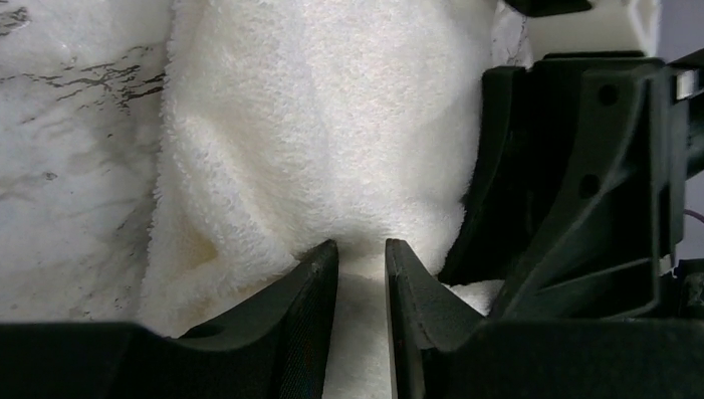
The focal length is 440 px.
### does the towel at column 312, row 120 exceed 10 inches in distance from the camera
Write 1 for yes and 0 for no.
0

### How far is point column 228, row 271 from me, looking through this camera? Roughly is fine.
5 inches

### Measure the straight-line distance from point column 547, row 36 to the towel at column 312, row 120. Roughly is fine.
5 inches

